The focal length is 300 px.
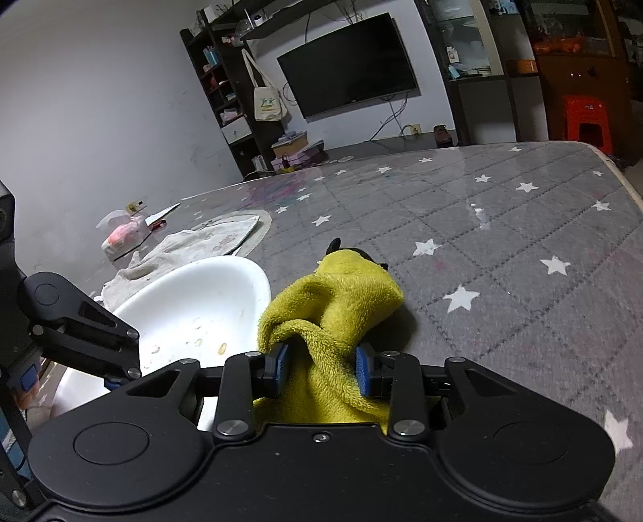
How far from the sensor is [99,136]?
5.490 ft

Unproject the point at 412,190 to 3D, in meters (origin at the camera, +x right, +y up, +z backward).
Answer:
(0.108, 0.089, -0.338)

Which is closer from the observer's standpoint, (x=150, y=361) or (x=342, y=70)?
(x=150, y=361)

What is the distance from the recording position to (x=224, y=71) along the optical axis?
2.231 m

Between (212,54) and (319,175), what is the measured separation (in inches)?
102.71

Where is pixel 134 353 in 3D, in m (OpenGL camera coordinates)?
(-0.111, -0.052, -0.148)

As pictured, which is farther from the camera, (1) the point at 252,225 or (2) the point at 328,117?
(2) the point at 328,117

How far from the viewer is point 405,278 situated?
0.215 m

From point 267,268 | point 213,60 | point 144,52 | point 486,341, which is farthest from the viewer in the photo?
point 213,60

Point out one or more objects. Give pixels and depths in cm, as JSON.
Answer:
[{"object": "cloth", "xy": [341, 296], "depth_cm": 14.0}, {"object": "tabletop", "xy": [502, 225], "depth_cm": 22.3}]

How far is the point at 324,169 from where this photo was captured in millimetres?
568

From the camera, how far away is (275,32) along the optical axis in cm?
203.1

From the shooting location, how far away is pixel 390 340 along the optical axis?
17.4cm

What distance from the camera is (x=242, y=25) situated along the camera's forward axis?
190.4cm

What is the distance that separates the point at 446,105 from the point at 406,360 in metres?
2.286

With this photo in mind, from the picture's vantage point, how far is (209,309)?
26.6cm

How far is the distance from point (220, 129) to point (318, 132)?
0.946 meters

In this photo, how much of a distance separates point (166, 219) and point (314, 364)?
82.2 cm
